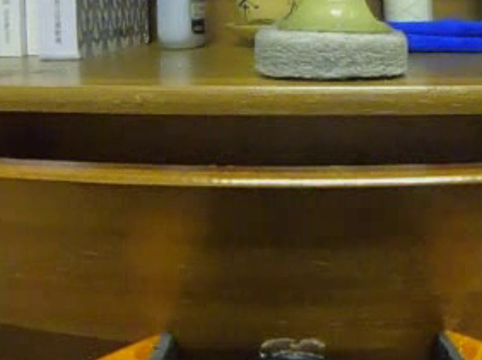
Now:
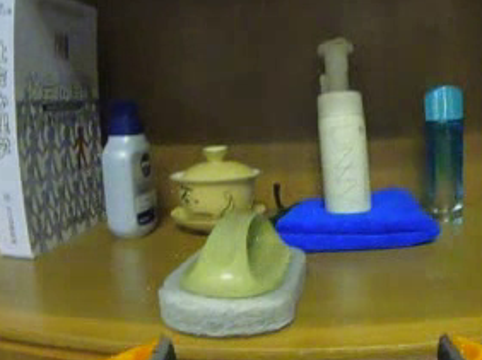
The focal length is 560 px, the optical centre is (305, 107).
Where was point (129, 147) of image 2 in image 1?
out of view
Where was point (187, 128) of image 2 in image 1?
out of view
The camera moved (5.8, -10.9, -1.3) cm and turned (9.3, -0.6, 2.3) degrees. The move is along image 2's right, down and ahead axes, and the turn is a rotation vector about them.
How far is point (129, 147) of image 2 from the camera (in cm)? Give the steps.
Same point in image 1: out of view, so can't triangulate
Depth ≈ 47.3 cm
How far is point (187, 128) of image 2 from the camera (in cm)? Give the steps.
Same point in image 1: out of view, so can't triangulate
Depth ≈ 60.4 cm
